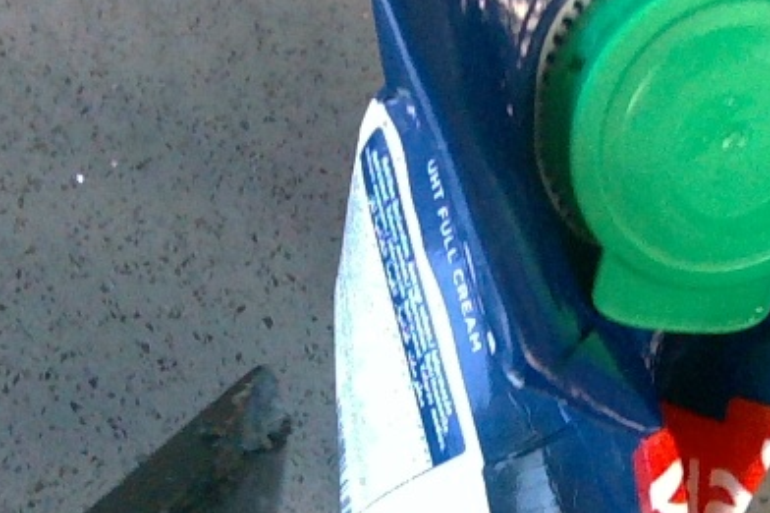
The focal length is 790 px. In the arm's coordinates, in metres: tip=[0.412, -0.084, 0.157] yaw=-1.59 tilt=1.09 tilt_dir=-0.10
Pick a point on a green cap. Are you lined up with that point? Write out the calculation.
Green cap: at (715, 93)
Where the gripper would land, going straight down: (563, 377)
Gap right in the image ≈ 0.002 m
Gap up in the image ≈ 0.008 m
Image right, in the arm's axes = (cos(yaw), sin(yaw)) = (cos(-1.59), sin(-1.59)) = (-0.019, -1.000)
Image up, in the arm's axes = (-sin(yaw), cos(yaw)) = (1.000, -0.019)
Move = gap right × image right + gap up × image up = 0.002 × (-0.019, -1.000) + 0.008 × (1.000, -0.019) = (0.008, -0.002) m
Goal = tip + move = (0.412, -0.084) + (0.008, -0.002) = (0.420, -0.086) m
Length of the move = √(0.008² + (-0.002)²) = 0.008 m
Lined up (within 0.02 m)? 0.008 < 0.02, so yes
